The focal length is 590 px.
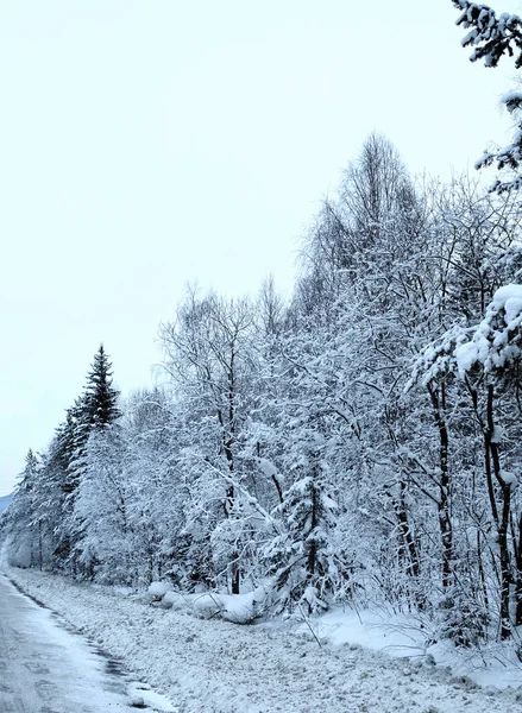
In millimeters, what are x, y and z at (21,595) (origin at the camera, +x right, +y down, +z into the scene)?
(-11803, 11833, 29312)

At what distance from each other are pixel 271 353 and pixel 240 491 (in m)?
4.32

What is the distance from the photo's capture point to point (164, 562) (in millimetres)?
27938

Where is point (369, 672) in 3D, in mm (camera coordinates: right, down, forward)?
(1467, 4280, 8047)

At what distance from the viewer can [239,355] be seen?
22.5 m

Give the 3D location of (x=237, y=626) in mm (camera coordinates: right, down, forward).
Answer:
(-580, 6598, 14477)

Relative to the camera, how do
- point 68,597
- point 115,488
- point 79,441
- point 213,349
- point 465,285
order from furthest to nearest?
point 79,441
point 115,488
point 68,597
point 213,349
point 465,285

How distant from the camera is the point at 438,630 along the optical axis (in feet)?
27.2

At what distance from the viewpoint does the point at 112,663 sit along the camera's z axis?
1098 cm

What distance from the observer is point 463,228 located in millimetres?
9000

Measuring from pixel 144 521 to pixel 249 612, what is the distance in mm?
12863

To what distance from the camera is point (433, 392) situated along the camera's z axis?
375 inches

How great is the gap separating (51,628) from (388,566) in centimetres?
1008

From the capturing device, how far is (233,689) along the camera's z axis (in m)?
7.96

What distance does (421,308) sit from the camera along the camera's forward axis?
10164mm

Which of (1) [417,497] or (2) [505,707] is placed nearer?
(2) [505,707]

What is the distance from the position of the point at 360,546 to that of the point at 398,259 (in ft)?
18.7

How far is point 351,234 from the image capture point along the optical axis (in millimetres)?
16406

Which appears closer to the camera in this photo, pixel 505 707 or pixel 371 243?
pixel 505 707

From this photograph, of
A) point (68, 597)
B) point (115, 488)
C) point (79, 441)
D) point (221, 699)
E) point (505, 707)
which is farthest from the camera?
point (79, 441)

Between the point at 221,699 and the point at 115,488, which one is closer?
the point at 221,699

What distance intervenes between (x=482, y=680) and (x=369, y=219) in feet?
39.4

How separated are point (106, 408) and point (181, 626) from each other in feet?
85.7
